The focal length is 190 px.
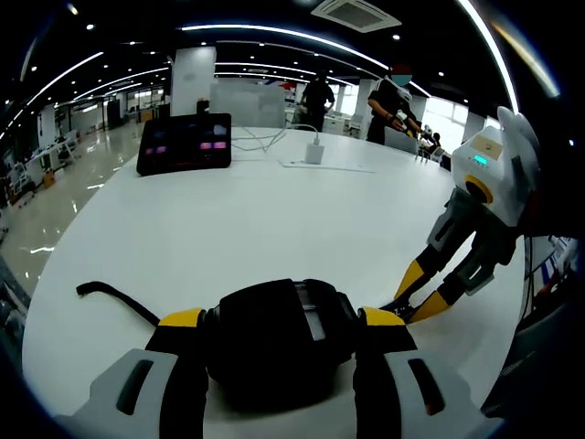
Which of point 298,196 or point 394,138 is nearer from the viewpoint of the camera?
point 298,196

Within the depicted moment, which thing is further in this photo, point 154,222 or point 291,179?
point 291,179

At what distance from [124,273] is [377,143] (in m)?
1.643

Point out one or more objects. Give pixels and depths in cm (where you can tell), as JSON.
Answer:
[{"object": "thin black strap", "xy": [115, 293]}, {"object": "tape measure", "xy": [279, 340], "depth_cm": 7.0}]

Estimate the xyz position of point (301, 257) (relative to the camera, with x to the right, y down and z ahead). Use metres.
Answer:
(0.016, 0.041, 0.228)

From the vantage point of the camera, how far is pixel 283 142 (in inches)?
28.28

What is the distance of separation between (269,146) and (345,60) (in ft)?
17.498

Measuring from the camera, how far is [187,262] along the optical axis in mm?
196

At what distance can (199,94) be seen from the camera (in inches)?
140.25

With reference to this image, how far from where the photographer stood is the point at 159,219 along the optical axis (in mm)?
245

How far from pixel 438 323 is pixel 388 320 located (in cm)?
16.3

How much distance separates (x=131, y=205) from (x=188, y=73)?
5019 mm

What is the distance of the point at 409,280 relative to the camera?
162 millimetres

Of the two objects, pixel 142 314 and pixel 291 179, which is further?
pixel 291 179

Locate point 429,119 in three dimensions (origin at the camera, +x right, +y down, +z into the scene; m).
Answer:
(4.292, -3.153, 4.069)

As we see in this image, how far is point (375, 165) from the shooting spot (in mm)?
651

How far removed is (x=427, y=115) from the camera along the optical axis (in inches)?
161.36

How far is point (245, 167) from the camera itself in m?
0.441
